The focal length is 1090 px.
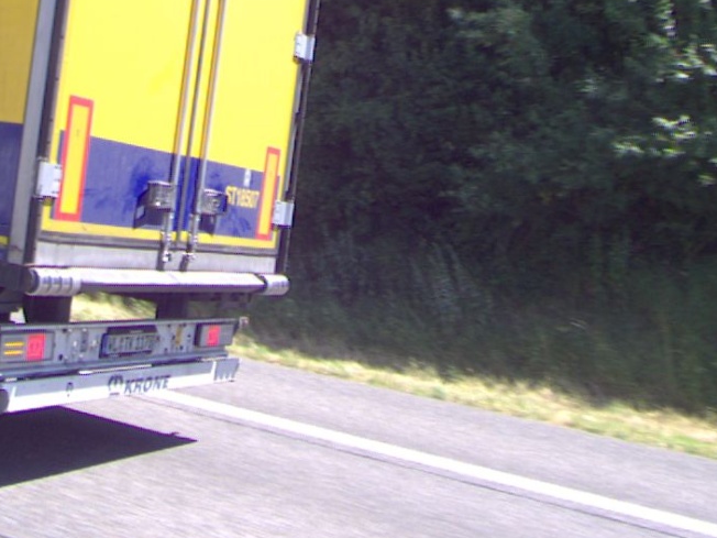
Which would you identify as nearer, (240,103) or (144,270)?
(240,103)

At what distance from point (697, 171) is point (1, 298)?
30.5 feet

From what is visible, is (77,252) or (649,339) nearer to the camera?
(77,252)

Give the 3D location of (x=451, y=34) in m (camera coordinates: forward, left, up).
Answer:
(15.55, -1.27, 3.19)

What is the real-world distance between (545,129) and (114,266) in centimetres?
1008

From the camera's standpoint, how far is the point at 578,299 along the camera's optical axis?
15.0 m

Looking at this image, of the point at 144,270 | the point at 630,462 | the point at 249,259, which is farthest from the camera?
the point at 630,462

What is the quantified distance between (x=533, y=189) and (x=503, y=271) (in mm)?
1139

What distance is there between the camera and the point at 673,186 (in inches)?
563

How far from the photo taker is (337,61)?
535 cm

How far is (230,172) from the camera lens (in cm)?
462

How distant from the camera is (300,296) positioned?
17.6 feet

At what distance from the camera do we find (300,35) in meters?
4.96

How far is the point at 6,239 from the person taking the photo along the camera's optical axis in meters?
4.68

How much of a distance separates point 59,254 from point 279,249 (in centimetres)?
104

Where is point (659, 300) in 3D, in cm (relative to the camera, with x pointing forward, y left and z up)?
(1407, -359, -34)

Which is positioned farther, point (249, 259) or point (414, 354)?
point (414, 354)

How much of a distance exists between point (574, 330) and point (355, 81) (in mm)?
8275

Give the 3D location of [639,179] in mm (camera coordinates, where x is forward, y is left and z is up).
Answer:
(15304, -3682, 1173)

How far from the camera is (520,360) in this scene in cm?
1310

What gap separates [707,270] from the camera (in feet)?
49.8

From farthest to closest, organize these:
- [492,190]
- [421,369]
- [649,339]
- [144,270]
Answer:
[492,190]
[649,339]
[421,369]
[144,270]

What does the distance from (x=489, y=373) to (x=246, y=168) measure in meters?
8.39
